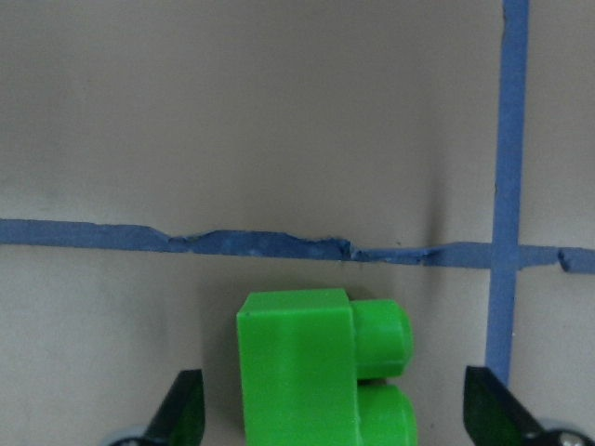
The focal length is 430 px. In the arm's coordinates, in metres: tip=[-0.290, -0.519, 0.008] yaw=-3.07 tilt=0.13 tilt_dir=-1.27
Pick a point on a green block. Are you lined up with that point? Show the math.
Green block: at (309, 343)
Going straight down, the gripper lands at: (331, 378)
Error right in the picture ≈ -0.008 m
Error up in the picture ≈ 0.019 m
Picture right, in the arm's axes = (cos(yaw), sin(yaw)) = (cos(-3.07), sin(-3.07)) = (-0.997, -0.072)
Picture up, in the arm's axes = (-sin(yaw), cos(yaw)) = (0.072, -0.997)
Move = error right * picture right + error up * picture up = -0.008 * (-0.997, -0.072) + 0.019 * (0.072, -0.997) = (0.009, -0.018) m
Target = tip + move = (-0.290, -0.519) + (0.009, -0.018) = (-0.281, -0.537) m
Distance to move = sqrt(0.009^2 + (-0.018)^2) = 0.02012 m
Lined up (within 0.02 m)? 0.02012 >= 0.02, so no
